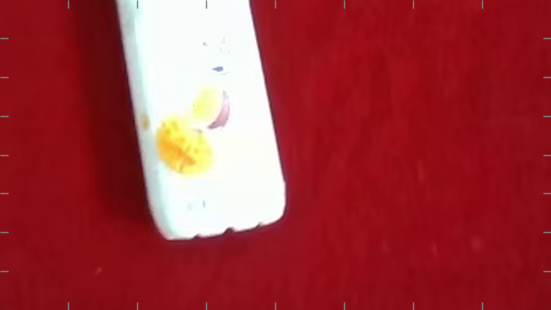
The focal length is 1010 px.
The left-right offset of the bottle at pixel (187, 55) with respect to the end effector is 0.6 inches left.
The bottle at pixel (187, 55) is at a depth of 14.0 inches.
